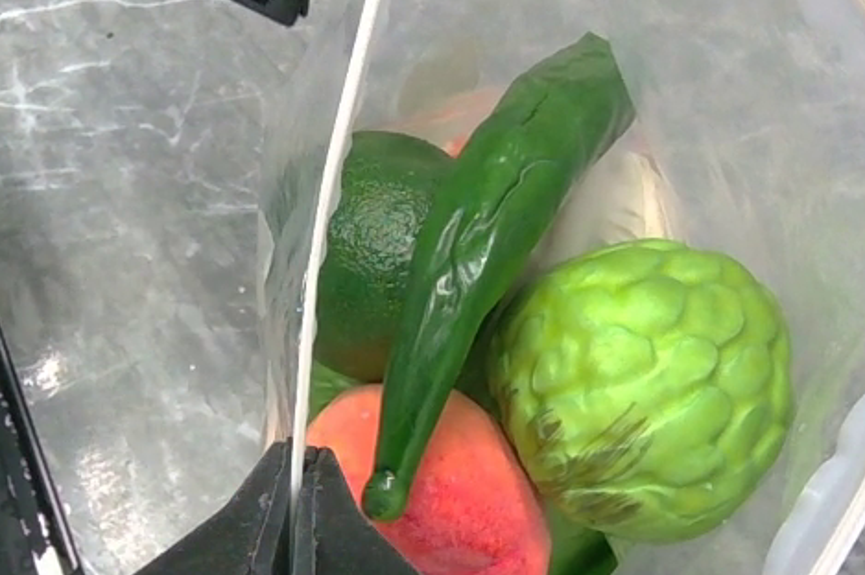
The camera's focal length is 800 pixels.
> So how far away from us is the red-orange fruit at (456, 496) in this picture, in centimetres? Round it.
17 cm
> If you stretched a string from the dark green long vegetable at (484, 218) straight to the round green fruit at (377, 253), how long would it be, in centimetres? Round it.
3 cm
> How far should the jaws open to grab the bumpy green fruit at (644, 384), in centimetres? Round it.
6 cm
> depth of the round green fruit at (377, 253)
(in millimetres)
189 mm
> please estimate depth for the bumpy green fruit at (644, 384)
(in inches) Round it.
6 in
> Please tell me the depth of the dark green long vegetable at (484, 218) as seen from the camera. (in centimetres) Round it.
17 cm
